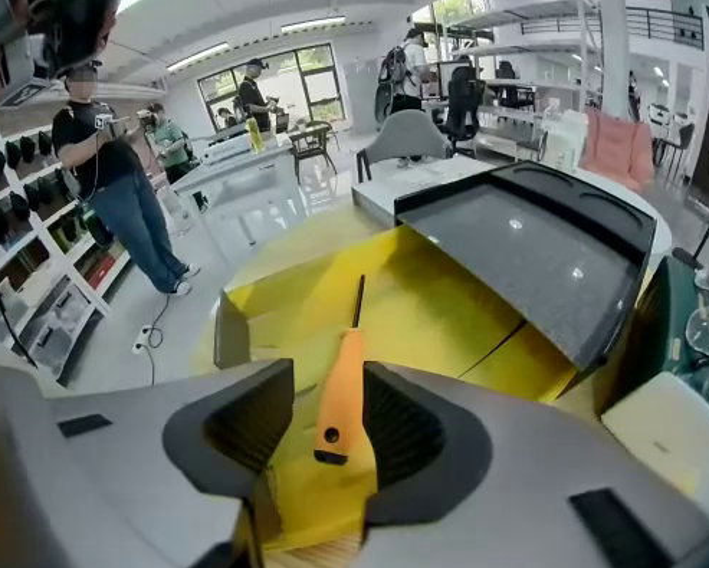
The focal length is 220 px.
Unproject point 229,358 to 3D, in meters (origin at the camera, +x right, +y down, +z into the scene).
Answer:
(-0.091, 0.058, 0.144)

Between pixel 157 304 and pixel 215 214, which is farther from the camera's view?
pixel 157 304

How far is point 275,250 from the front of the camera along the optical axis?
0.329m

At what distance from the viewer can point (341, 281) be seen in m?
0.229

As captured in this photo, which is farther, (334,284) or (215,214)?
(215,214)

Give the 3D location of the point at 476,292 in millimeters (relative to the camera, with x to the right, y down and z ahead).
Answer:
(117, 10, 199)

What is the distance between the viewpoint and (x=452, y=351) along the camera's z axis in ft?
0.550

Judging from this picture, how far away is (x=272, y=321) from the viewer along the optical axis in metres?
0.211

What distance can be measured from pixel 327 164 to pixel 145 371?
3.645 m

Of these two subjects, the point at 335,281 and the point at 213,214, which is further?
the point at 213,214

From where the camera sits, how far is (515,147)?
226.9 centimetres

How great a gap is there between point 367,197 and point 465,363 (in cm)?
25.5

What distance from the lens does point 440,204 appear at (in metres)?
0.221

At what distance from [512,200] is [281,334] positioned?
28.5cm

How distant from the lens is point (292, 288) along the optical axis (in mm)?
212

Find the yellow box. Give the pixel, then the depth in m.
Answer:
(443, 312), 0.192 m

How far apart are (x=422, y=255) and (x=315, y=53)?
5982 mm

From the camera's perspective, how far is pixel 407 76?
169.3 cm
